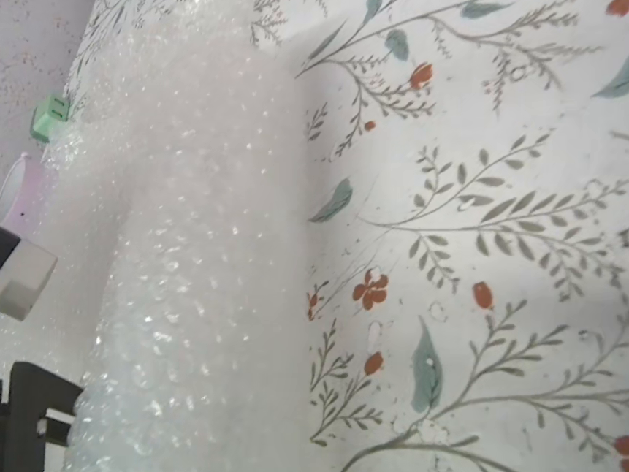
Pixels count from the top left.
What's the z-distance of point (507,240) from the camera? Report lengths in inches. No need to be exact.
7in
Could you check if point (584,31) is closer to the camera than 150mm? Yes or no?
no
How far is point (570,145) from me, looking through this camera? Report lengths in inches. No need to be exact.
7in
